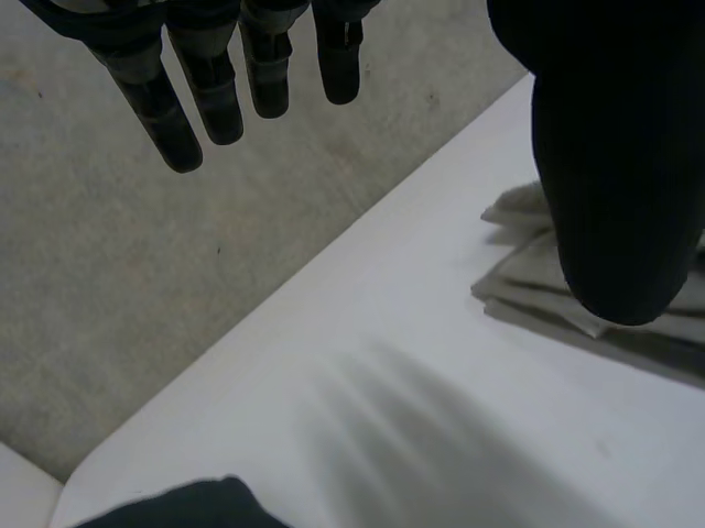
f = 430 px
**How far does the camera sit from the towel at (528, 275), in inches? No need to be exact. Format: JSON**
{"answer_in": 12}

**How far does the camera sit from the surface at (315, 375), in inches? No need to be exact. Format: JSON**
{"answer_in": 15}

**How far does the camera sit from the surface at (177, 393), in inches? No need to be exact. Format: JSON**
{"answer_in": 22}

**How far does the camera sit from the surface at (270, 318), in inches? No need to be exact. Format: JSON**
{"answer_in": 23}

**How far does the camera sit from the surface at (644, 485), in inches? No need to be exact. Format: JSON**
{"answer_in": 7}

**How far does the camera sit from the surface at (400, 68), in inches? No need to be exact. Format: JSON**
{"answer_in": 27}

